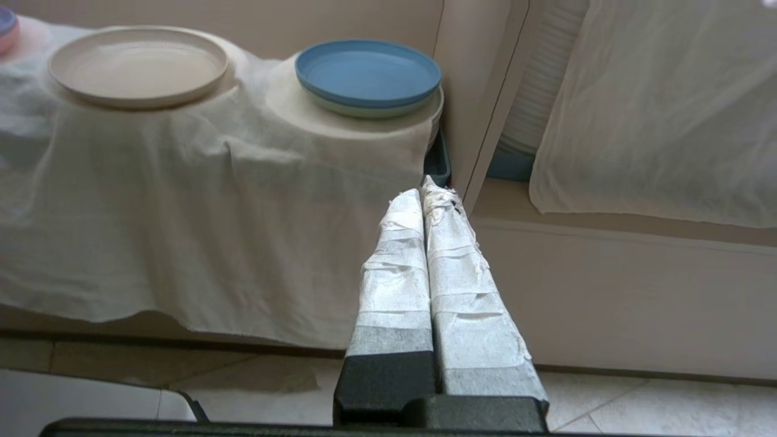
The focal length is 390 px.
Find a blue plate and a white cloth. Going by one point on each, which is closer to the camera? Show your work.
Blue plate: at (365, 73), depth ≈ 56.1 cm
White cloth: at (192, 211), depth ≈ 47.4 cm
Depths: 47.4 < 56.1
Closer: white cloth
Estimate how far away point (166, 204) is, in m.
0.467
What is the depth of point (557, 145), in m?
0.510
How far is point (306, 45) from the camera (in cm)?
69.2
